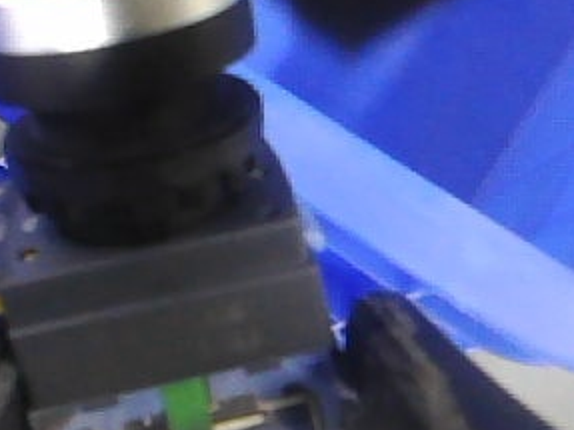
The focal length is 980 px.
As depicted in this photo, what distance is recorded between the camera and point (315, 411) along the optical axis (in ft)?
0.37

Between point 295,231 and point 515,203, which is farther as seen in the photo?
point 515,203

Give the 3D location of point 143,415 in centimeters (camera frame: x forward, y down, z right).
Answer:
(10.9, 2.2, -1.6)

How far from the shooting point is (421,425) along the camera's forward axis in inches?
3.34

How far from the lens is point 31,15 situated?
0.09m

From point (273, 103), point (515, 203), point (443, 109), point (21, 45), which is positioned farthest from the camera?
point (443, 109)

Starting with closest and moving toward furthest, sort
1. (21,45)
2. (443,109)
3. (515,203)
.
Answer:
(21,45) < (515,203) < (443,109)

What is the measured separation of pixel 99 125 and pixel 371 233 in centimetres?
7.4

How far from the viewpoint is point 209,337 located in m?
0.11

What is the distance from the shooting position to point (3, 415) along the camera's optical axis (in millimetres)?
96

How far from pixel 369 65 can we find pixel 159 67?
0.924 feet

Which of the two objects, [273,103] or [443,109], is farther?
[443,109]

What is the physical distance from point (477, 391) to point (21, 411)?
0.05m

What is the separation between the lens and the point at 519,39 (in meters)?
0.38

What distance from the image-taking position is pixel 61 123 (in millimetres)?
103

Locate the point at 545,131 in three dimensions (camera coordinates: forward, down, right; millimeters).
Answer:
(329, -28, 83)

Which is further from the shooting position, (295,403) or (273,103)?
(273,103)

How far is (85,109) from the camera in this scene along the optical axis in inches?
3.91

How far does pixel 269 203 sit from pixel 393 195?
66 millimetres

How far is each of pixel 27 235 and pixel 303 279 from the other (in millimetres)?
31

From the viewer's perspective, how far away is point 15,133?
4.22 inches

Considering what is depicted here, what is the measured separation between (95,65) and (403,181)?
0.277 feet

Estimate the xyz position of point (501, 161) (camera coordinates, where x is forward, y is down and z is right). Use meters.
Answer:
(0.363, -0.020, 0.076)
